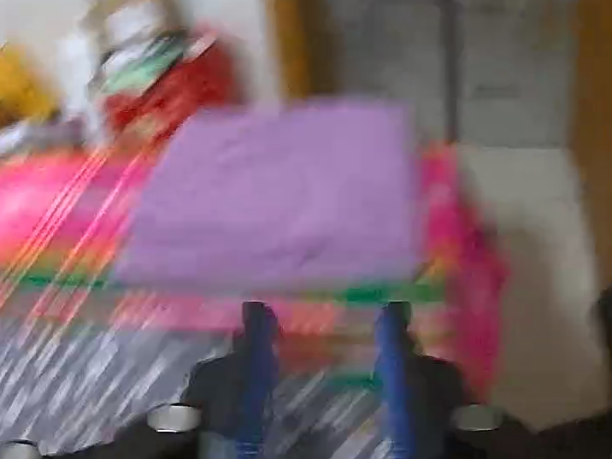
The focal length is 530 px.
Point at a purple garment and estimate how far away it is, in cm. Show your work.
Location: (302, 196)
Opposite edges: (136, 204), (419, 188)
Size in pixels = sqrt((419 - 136)^2 + (204 - 188)^2) = 283 px
Real size: about 21.1 cm
Depth = focal length * real size / size in pixels = 530 * 21.1 / 283 = 39.5 cm
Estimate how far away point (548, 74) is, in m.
1.534
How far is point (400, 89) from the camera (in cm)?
163.6
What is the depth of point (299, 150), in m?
0.407
